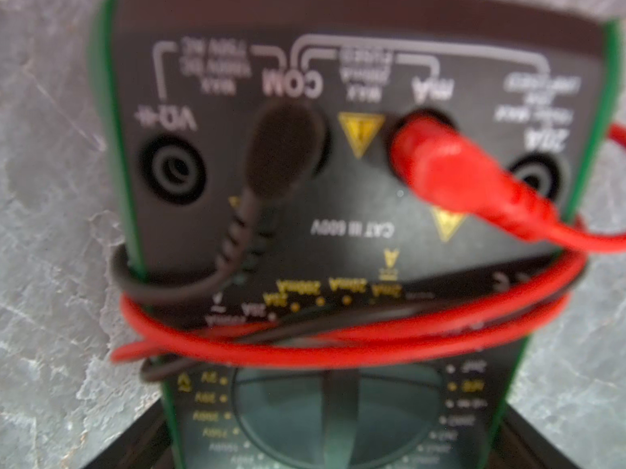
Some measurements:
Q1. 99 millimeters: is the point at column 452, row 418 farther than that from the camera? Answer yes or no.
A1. No

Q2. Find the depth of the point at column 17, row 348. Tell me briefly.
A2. Measured from the camera, the point at column 17, row 348 is 99 millimeters away.

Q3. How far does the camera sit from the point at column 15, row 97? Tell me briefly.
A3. The depth of the point at column 15, row 97 is 75 millimeters.

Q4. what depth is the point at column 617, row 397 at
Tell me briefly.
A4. The camera is separated from the point at column 617, row 397 by 98 millimeters.

